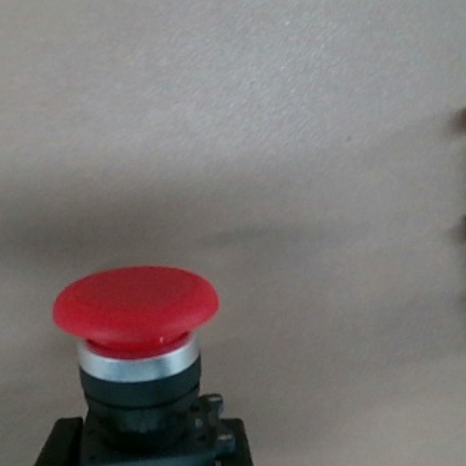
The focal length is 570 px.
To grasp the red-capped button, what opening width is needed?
about 36mm

